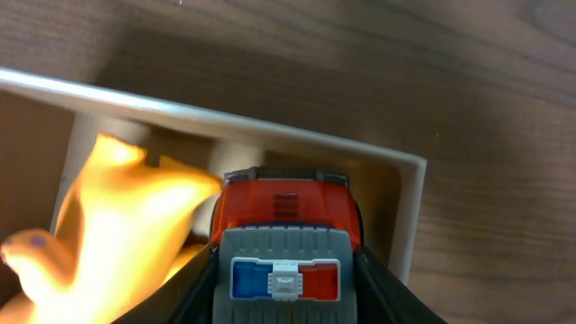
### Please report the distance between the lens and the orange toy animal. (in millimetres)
135

